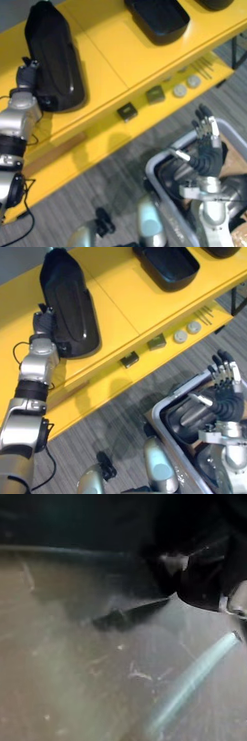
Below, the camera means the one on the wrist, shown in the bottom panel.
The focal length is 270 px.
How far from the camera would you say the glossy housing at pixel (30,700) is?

Approximately 5.8cm

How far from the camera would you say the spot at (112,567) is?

Approximately 10.0cm

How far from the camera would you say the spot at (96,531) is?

Approximately 8.4cm

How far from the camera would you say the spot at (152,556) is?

Approximately 11.6cm

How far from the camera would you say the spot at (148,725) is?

Approximately 8.2cm

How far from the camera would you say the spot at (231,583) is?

Approximately 8.5cm

